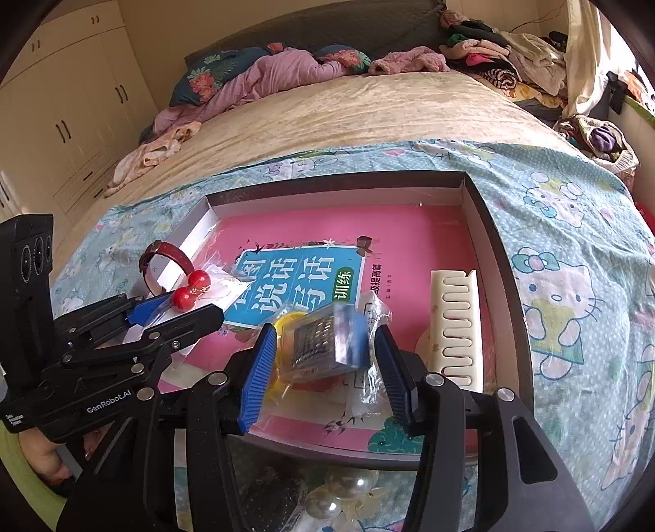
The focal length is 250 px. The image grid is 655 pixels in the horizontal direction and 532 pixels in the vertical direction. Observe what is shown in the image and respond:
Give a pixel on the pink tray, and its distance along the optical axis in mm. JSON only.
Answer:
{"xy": [504, 262], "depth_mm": 128}

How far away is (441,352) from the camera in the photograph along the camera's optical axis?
10.1 centimetres

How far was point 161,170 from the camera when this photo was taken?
64.8 cm

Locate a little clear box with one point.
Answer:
[324,346]

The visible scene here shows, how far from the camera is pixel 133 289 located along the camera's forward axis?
190mm

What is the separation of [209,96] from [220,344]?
1425 mm

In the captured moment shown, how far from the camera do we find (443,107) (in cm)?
46.4

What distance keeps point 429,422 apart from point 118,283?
398 millimetres

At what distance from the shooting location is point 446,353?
0.099m

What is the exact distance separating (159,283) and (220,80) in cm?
134.9

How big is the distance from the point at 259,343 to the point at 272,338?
0.037 ft

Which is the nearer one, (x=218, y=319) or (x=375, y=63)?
(x=218, y=319)

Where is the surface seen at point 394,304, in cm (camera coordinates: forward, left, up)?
(16.4, -4.7, -2.4)

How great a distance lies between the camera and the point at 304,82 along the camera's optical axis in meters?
1.072

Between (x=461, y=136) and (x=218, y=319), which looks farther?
(x=461, y=136)

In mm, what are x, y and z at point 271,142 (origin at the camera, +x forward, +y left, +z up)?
(472, 113, 264)

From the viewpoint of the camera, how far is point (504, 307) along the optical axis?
12.1 centimetres

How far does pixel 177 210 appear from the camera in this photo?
1.161 ft
